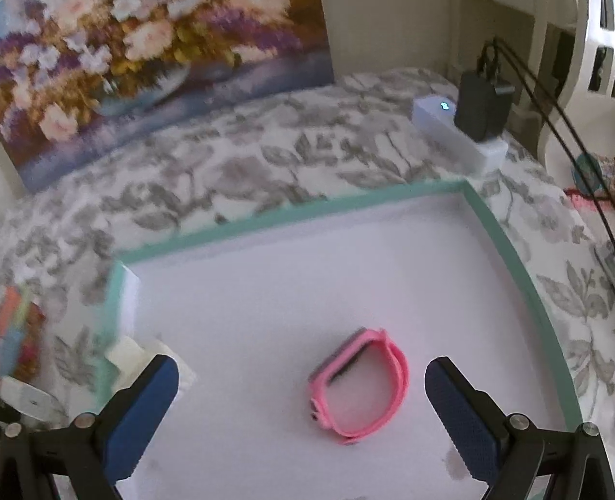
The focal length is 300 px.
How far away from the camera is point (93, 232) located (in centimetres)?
27.7

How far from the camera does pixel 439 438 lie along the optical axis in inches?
5.32

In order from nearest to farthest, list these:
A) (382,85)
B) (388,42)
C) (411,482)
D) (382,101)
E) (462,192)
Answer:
(411,482)
(462,192)
(382,101)
(382,85)
(388,42)

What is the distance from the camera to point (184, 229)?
25.6 centimetres

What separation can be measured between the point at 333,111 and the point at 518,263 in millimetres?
278

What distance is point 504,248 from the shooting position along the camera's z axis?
180 millimetres

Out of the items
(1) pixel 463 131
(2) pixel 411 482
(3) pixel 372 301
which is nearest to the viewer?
(2) pixel 411 482

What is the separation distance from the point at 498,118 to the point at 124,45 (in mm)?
469

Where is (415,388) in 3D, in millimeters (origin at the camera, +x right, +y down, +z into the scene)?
(65, 82, 155)

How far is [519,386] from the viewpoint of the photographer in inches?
5.59

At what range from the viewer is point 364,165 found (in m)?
0.277

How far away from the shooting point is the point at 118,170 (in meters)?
0.347

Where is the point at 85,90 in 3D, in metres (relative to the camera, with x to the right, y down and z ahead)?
(-0.331, -0.251, 0.310)

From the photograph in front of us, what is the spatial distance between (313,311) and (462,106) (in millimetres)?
238

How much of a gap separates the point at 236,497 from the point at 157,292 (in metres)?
0.164

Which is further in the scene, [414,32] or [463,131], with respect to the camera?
[414,32]

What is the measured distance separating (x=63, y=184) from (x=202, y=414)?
464mm

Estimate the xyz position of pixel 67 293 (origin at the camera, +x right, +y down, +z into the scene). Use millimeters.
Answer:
(-250, 41, 233)

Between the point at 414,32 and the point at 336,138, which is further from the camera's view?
the point at 414,32

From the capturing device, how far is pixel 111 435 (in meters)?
0.052

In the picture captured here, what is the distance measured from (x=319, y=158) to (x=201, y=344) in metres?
0.205

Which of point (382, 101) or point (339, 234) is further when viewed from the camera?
point (382, 101)

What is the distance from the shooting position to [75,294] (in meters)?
0.231
